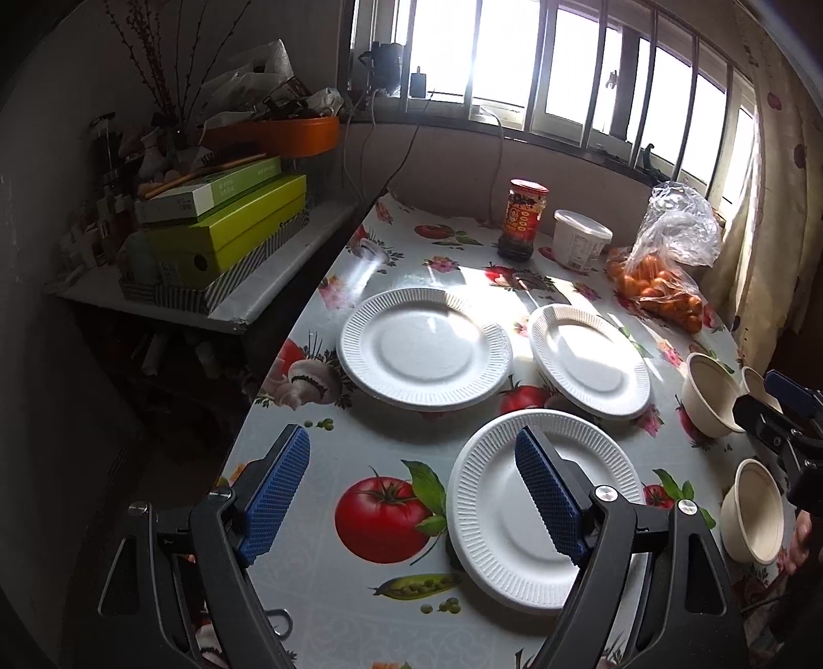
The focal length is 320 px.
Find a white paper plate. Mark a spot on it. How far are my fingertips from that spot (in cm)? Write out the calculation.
Where the fingertips would meet: at (408, 427), depth ≈ 13.1 cm
White paper plate: at (421, 349), depth ≈ 32.6 cm
Forward = object depth − fingertip depth = 32.6 − 13.1 = 19.5 cm
Right of the fingertips ≈ 1.3 cm
Down from the fingertips ≈ -3.0 cm
Straight-line distance = √(forward² + right² + down²) = √(19.5² + 1.3² + (-3.0)²) = 19.8 cm
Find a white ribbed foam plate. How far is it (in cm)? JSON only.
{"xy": [501, 540], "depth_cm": 18.6}
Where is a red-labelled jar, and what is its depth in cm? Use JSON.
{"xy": [527, 196], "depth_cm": 44.0}
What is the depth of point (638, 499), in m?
0.193
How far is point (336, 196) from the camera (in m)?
0.700
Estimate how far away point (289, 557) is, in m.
0.168
